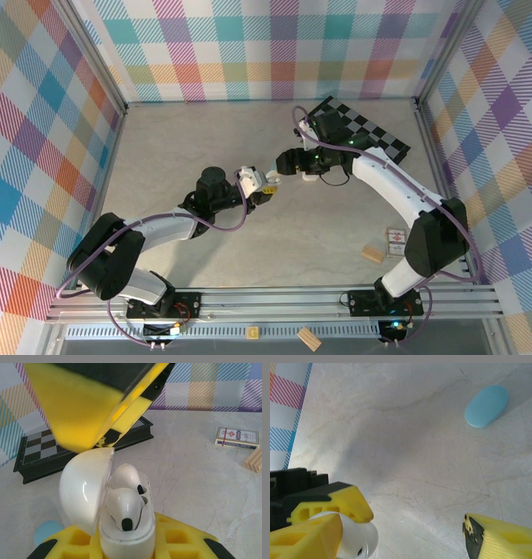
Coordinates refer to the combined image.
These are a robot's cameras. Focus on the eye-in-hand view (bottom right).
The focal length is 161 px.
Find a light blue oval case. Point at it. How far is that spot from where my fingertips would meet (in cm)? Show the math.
Where the fingertips would meet: pixel (401, 522), depth ≈ 9.3 cm
Light blue oval case: pixel (487, 406), depth ≈ 21.6 cm
Ahead = object depth − fingertip depth = 21.6 − 9.3 = 12.3 cm
Right of the fingertips ≈ 11.8 cm
Down from the fingertips ≈ -11.0 cm
Total distance = √(ahead² + right² + down²) = √(12.3² + 11.8² + (-11.0)²) = 20.3 cm
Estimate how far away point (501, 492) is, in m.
0.223
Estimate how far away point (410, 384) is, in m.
0.315
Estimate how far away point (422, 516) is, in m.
0.287
